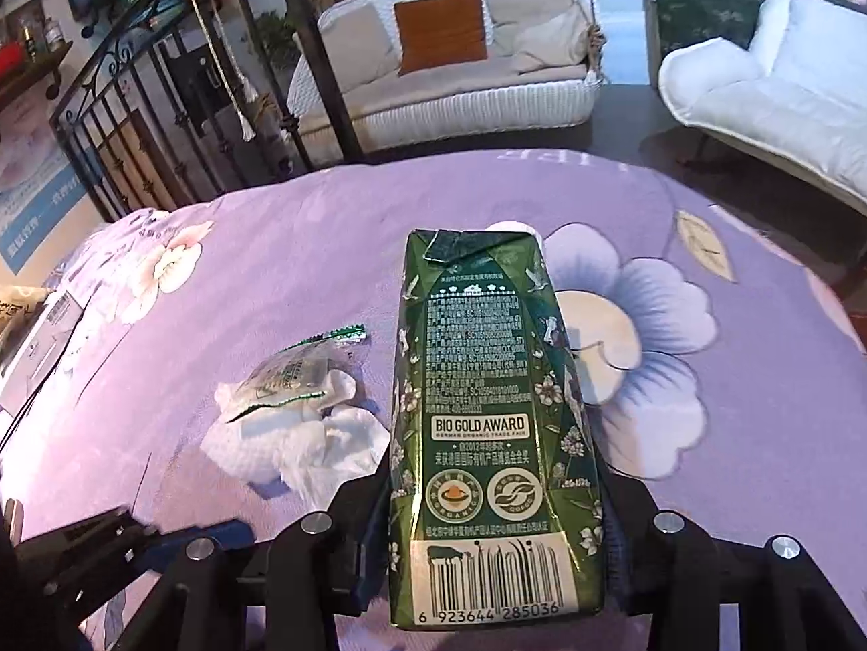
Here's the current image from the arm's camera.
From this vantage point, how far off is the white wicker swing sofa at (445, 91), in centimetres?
The z-distance from the camera to the white wicker swing sofa at (445, 91) is 107.7 cm.
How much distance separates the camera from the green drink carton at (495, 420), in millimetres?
Along the camera's viewing axis, the green drink carton at (495, 420) is 102 mm out.
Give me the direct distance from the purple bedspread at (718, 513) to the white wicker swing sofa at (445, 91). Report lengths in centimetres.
From the purple bedspread at (718, 513) to the white wicker swing sofa at (445, 91) it is 127.9 cm.
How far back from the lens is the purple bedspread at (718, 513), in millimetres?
The distance from the camera to the purple bedspread at (718, 513) is 132 mm.
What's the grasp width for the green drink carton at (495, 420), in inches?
To fit around the green drink carton at (495, 420), the fingers should spread 2.0 in.
